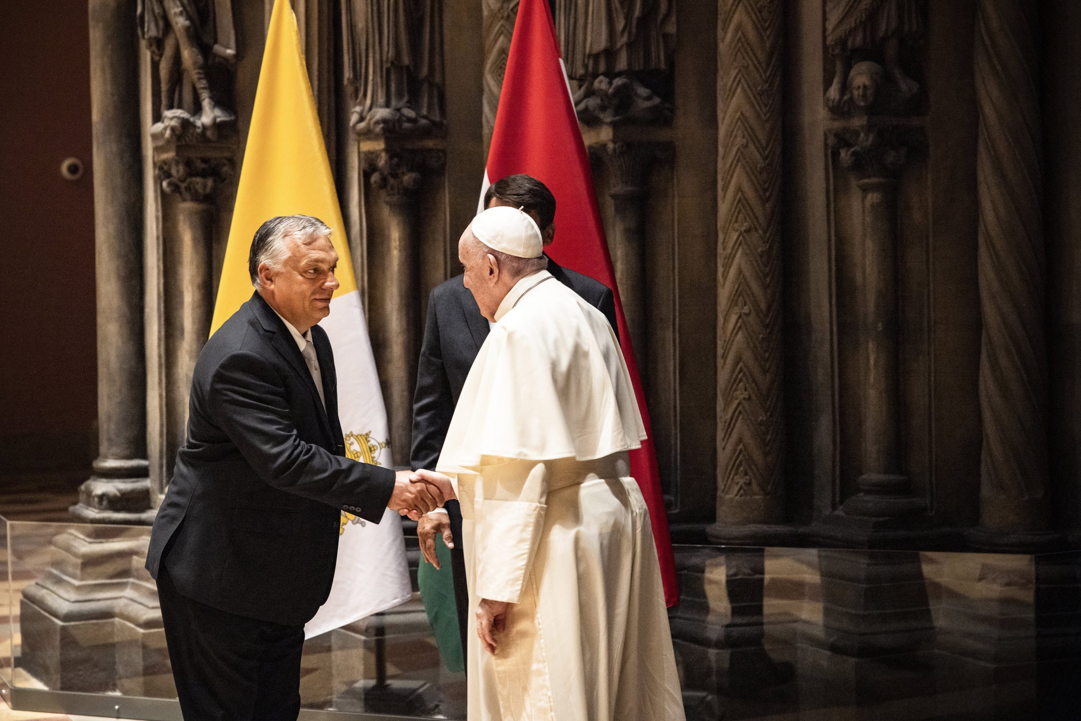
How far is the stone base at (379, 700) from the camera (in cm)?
336.7
